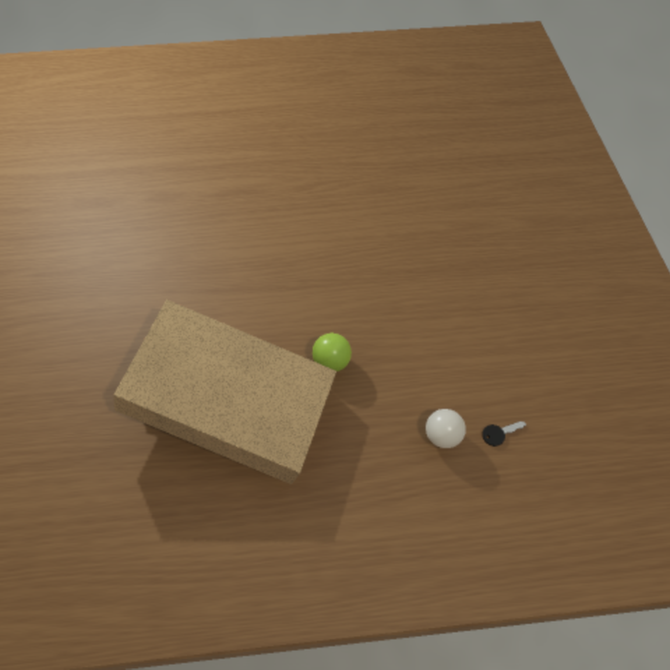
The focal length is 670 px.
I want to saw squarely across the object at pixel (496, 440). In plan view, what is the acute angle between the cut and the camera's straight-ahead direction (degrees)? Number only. 13
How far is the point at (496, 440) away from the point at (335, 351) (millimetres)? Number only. 191
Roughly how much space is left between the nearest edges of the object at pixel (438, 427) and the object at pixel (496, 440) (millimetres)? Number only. 25
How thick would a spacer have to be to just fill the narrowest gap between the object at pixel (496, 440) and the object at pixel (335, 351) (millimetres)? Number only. 158
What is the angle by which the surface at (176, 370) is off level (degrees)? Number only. 13
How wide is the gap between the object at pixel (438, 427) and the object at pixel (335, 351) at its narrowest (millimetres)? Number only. 104
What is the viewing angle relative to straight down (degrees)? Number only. 33
